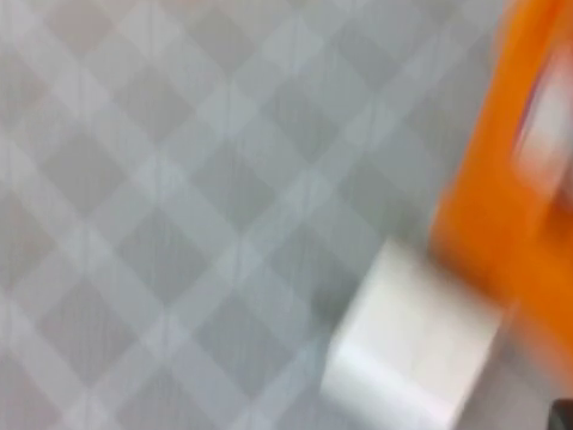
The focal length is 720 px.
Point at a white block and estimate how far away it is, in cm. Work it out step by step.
Location: (412, 343)
Endpoints: (371, 425), (451, 279)
Size in pixels = √((451 − 371)² + (425 − 279)²) = 166 px
Physical size ≈ 6.6 cm
Depth = focal length × physical size ÷ size in pixels = 720 × 6.6 ÷ 166 = 28.6 cm
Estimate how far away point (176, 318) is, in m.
0.290
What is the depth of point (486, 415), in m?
0.291
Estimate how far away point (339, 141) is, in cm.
30.9
